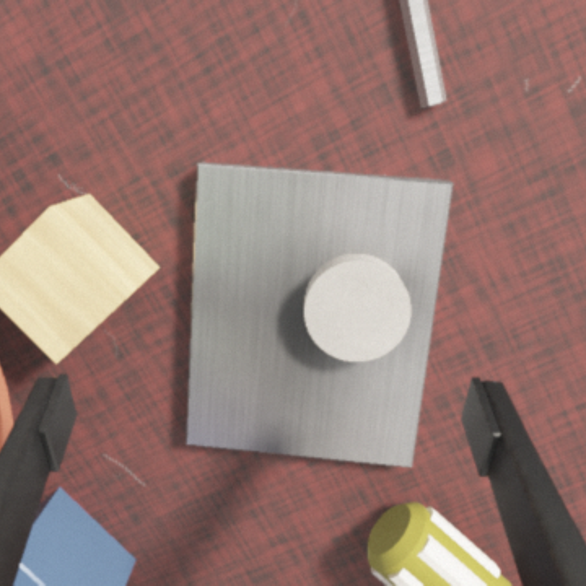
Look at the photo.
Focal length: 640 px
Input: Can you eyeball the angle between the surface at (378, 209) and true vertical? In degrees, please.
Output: 90
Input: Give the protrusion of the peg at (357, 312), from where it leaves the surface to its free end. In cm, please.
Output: 0.9
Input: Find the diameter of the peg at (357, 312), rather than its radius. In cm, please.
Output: 2.7
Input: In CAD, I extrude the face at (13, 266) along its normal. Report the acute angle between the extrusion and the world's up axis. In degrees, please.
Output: 0
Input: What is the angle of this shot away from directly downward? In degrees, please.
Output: 15
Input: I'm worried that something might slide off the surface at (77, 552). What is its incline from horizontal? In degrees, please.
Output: 90
